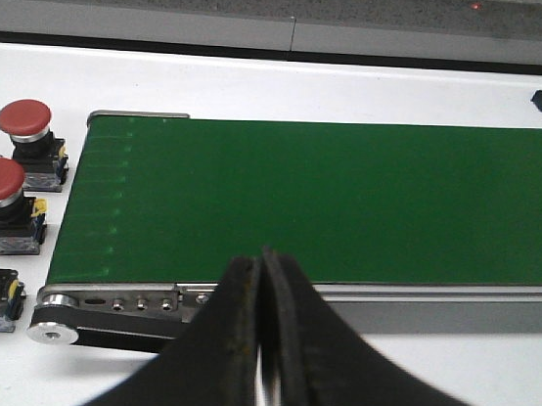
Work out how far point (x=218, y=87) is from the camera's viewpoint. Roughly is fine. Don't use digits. five hundred nineteen millimetres
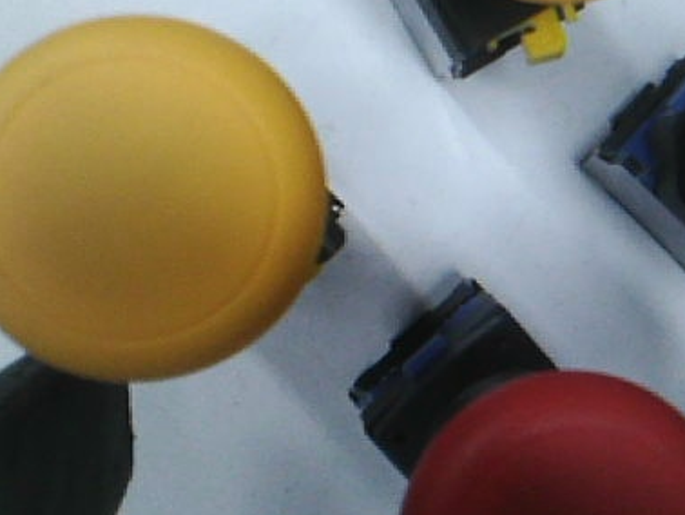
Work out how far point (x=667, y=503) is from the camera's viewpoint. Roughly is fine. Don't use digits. ninety-six millimetres
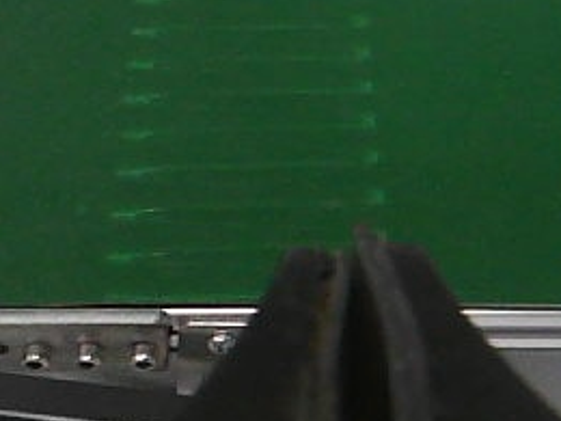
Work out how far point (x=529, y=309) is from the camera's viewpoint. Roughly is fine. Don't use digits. three hundred two millimetres
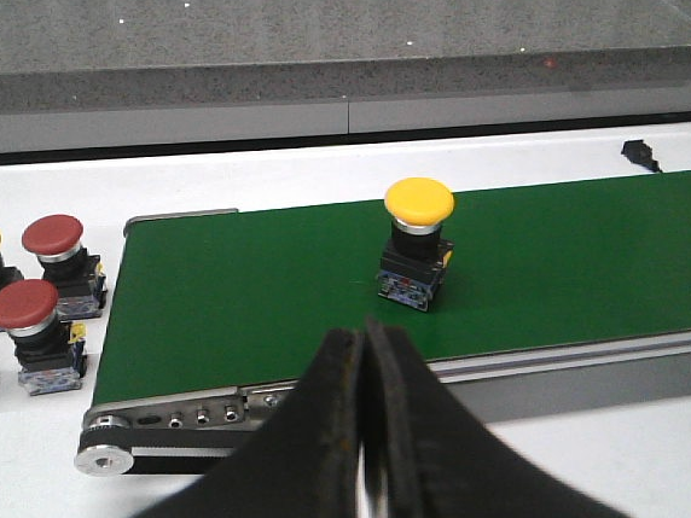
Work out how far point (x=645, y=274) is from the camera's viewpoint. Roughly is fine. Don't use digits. three hundred eighty-two millimetres
